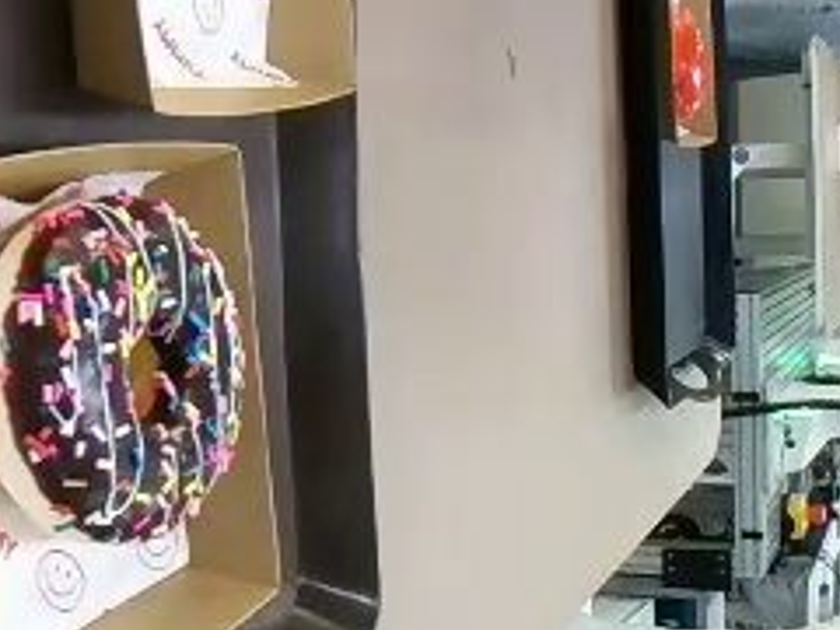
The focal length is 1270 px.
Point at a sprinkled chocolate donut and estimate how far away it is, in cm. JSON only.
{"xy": [103, 278], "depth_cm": 30.3}
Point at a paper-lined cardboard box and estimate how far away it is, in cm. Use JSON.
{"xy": [64, 628], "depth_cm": 32.8}
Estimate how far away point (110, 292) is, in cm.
30.4
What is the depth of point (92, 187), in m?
0.336
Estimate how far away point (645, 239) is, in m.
0.941
